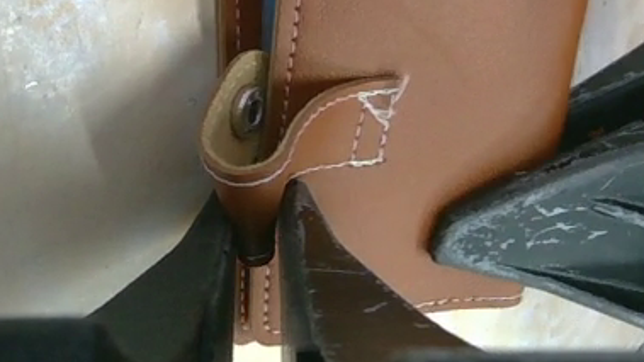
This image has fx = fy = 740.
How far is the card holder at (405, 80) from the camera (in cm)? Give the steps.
Real span: about 7.5 cm
Edge pixels: (220, 64), (567, 91)
Span in the image = sqrt((567 - 220)^2 + (91 - 64)^2) = 348 px
Depth = focal length * real span / span in the image = 740 * 7.5 / 348 = 15.9 cm
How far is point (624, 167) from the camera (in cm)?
15.7
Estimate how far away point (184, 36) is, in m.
0.14
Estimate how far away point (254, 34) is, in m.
0.14
